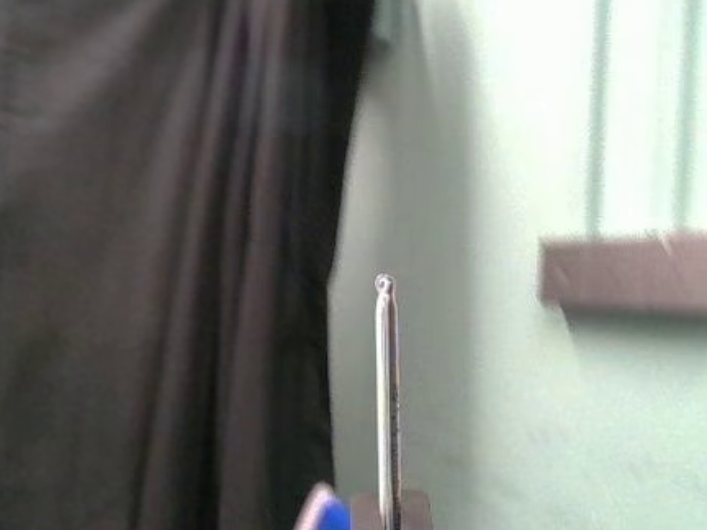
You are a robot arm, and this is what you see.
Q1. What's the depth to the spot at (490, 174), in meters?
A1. 1.067m

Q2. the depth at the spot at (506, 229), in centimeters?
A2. 101.7cm

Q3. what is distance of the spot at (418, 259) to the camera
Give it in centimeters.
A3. 124.4cm

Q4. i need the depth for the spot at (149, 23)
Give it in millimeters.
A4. 1298mm

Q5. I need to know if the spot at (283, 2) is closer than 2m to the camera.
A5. yes

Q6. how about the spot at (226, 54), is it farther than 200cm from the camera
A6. no

